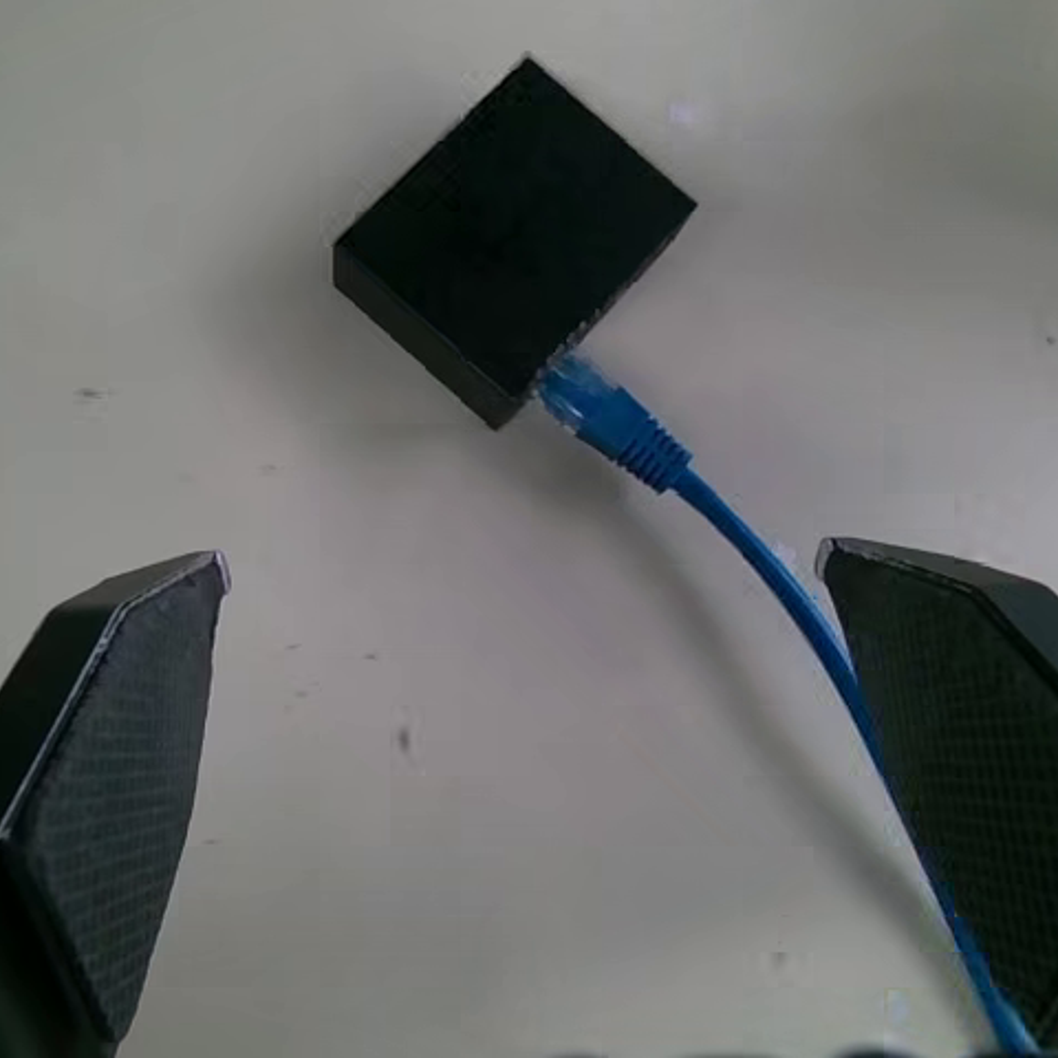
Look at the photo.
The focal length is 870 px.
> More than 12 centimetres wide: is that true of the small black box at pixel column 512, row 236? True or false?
False.
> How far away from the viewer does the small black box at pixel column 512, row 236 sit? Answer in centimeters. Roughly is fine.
16 centimetres.
